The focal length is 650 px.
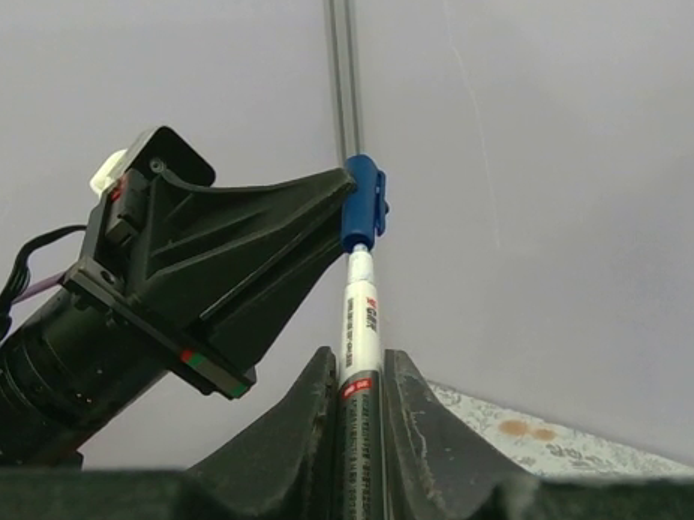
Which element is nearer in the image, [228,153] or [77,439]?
[77,439]

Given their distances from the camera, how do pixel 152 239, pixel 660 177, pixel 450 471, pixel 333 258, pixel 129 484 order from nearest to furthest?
pixel 129 484 < pixel 450 471 < pixel 333 258 < pixel 152 239 < pixel 660 177

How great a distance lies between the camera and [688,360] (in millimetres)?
711

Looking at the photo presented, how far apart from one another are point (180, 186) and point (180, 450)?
1.994 feet

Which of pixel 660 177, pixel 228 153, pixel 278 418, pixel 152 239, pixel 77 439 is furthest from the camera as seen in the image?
pixel 228 153

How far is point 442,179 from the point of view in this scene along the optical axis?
2.861 feet

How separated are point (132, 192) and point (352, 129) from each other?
2.250ft

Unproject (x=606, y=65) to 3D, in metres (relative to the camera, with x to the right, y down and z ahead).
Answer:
(0.277, -0.208, 0.691)

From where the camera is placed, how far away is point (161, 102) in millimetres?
730

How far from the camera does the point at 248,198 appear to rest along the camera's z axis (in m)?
0.25

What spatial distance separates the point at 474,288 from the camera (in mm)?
886

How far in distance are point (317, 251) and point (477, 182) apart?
64.0 centimetres

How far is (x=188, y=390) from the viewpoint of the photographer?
804 millimetres

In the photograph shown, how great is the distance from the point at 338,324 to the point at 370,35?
0.42m

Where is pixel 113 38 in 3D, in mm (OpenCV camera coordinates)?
(-240, -228, 680)

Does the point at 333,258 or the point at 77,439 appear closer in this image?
the point at 333,258

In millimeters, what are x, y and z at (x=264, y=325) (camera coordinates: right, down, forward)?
(-30, 24, 239)

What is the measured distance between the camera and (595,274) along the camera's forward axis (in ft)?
2.49

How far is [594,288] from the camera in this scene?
76.6 centimetres

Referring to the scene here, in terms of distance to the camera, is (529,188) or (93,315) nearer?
(93,315)

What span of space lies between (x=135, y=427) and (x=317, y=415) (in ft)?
2.35

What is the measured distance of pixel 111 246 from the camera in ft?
0.85

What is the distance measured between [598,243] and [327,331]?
417 mm
